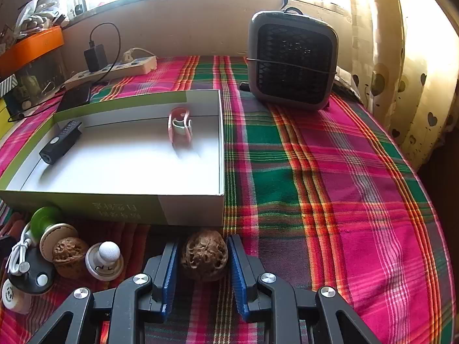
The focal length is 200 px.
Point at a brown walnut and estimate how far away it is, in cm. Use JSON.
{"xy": [204, 254], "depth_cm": 10.2}
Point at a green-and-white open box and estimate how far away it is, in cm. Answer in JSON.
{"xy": [190, 206], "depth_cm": 12.1}
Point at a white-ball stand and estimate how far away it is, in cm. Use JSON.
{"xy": [105, 260], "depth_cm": 9.9}
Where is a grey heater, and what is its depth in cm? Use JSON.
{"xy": [293, 60], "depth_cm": 18.7}
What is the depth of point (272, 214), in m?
0.14
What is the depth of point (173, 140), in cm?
20.0
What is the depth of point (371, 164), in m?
0.17
